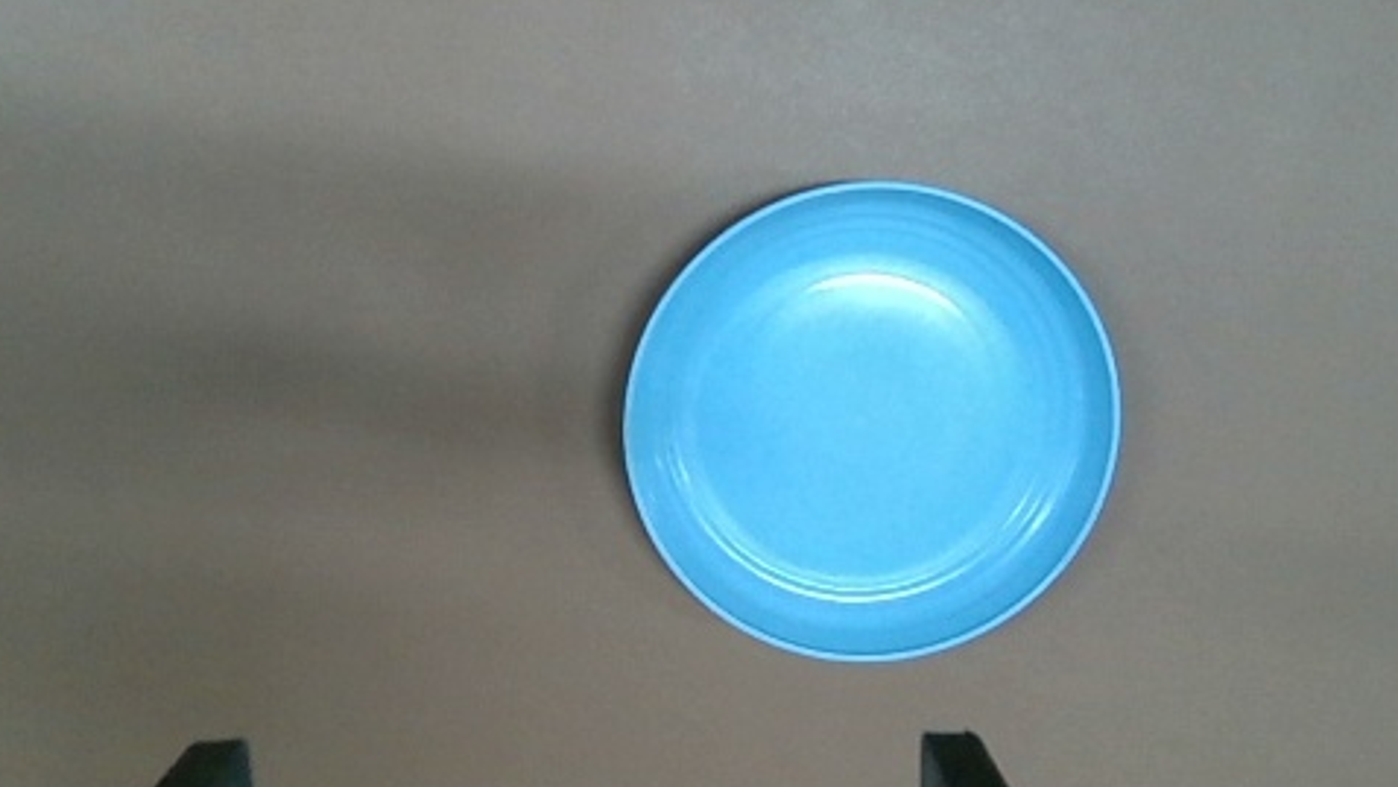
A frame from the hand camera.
the blue plate at column 875, row 390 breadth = 197 mm
